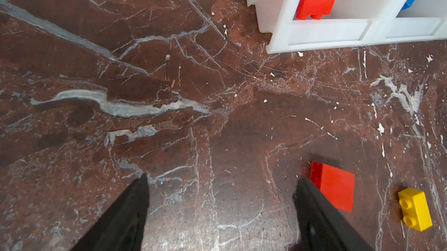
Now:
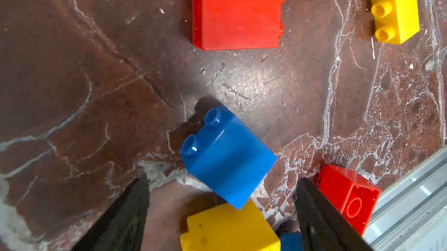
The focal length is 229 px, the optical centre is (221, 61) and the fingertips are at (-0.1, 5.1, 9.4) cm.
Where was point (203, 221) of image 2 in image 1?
out of view
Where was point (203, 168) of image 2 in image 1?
out of view
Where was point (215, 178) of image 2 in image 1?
out of view
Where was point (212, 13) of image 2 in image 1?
[324, 186]
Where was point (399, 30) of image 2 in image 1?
[419, 221]
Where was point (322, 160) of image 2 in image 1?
out of view
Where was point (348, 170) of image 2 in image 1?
out of view
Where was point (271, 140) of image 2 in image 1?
out of view
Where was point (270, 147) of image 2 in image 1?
out of view
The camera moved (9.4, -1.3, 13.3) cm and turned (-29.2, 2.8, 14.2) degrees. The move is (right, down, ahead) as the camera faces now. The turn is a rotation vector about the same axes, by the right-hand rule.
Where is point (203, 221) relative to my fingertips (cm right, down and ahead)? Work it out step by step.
Match in image 1: out of view, so can't triangulate
Estimated depth ≈ 12.1 cm
Right of the camera ≈ -1.0 cm
Down from the camera ≈ 8.0 cm
Offset = (right, down, depth) − fingertips = (-1.0, 8.0, 12.1) − (-0.1, 5.1, 9.4) = (-0.9, 2.9, 2.7) cm
Between the fingers? no
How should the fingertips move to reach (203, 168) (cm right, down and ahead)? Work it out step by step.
Match in image 1: out of view, so can't triangulate
Estimated depth ≈ 10.4 cm
Right of the camera ≈ -0.8 cm
Down from the camera ≈ 4.6 cm
Offset = (right, down, depth) − fingertips = (-0.8, 4.6, 10.4) − (-0.1, 5.1, 9.4) = (-0.7, -0.5, 1.0) cm
Between the fingers? maybe
